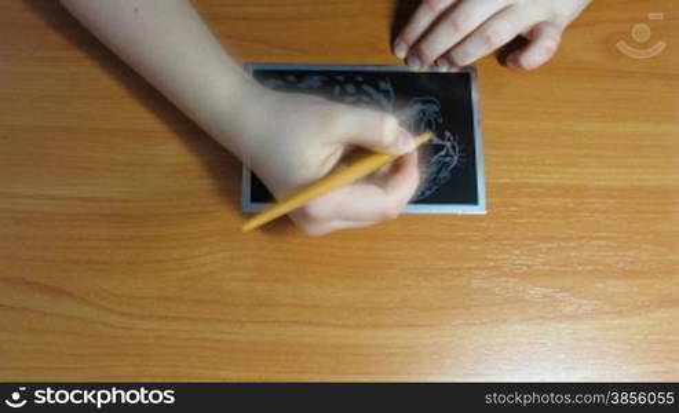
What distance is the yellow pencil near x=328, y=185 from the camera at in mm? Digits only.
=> 573
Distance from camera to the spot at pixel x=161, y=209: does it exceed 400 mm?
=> Yes.
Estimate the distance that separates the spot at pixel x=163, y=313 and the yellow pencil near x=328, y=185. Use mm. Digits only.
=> 148
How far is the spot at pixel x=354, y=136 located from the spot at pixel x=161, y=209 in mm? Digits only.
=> 153
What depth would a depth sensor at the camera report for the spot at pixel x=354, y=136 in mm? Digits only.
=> 588
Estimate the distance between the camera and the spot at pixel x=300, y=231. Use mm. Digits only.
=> 635
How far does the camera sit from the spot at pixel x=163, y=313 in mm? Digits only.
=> 613
